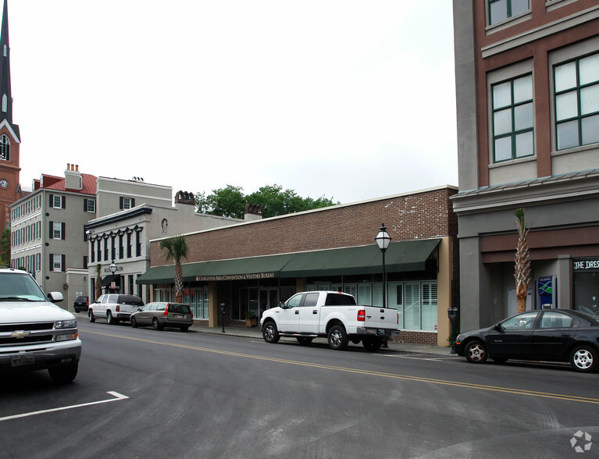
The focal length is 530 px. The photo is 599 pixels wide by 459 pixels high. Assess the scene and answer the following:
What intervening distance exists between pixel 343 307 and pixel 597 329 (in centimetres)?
737

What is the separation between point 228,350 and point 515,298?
982cm

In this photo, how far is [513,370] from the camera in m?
12.3

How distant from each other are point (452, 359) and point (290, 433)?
9823 mm

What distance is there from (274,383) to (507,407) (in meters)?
4.04

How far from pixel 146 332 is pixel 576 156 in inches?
755

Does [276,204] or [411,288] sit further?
[276,204]

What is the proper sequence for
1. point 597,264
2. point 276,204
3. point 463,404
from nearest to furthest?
point 463,404 < point 597,264 < point 276,204

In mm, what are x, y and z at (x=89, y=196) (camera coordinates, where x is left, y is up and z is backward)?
(23702, 3745, -59875)

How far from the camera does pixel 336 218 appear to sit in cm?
2367

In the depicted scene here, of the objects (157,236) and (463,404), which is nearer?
(463,404)

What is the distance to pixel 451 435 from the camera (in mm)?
6148

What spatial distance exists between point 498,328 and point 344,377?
16.2 ft

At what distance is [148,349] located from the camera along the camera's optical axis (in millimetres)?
15953

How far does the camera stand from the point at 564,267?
16.1 m

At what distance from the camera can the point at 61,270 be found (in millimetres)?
58406

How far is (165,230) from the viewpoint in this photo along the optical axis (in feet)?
135

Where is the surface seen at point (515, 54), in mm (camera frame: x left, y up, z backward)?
(-7318, 5931, -17953)

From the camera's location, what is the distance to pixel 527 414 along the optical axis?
7199 millimetres

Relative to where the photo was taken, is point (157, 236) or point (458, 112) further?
point (157, 236)

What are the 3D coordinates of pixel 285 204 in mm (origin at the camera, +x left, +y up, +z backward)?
(1808, 3164, -68250)

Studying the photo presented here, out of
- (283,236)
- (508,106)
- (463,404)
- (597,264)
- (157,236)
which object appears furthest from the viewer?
(157,236)

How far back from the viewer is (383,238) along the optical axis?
18.3 meters
